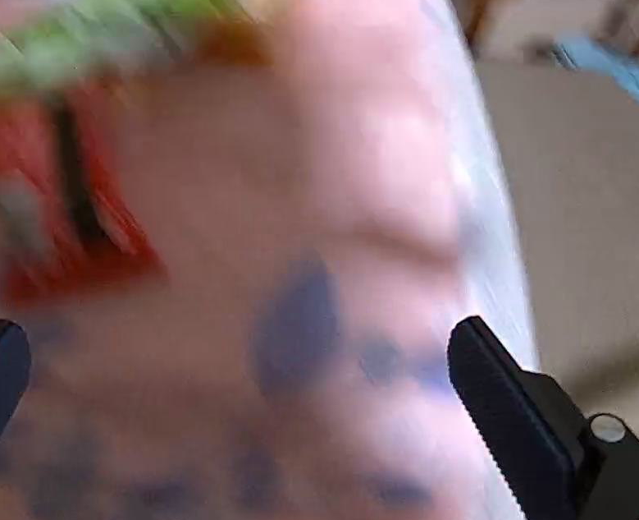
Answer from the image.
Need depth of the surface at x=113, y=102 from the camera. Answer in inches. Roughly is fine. 7 inches
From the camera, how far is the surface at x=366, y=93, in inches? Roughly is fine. 8 inches
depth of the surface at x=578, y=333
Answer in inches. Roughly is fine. 18 inches
